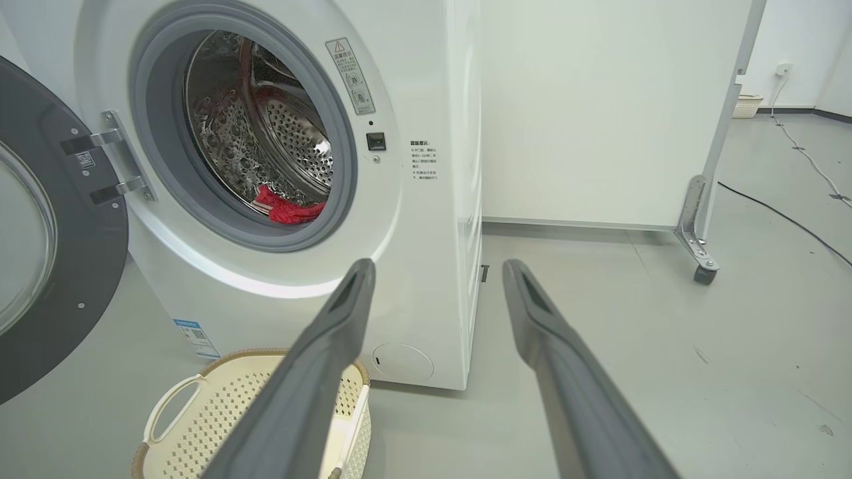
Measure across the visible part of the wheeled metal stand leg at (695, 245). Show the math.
Physical size ≈ 24.2 cm
Opposite edges: (687, 189), (701, 283)
Apparent size = √((701 - 687)² + (283 - 189)²) = 95 px
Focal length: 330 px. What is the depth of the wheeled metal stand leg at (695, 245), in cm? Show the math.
Distance = focal length · physical size / apparent size = 330 · 24.2 / 95 = 84.1 cm
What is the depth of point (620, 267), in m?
0.87
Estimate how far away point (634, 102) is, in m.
0.75
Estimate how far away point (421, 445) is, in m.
0.50
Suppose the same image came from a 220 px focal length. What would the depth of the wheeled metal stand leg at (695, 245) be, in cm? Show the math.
Distance = focal length · physical size / apparent size = 220 · 24.2 / 95 = 56.0 cm
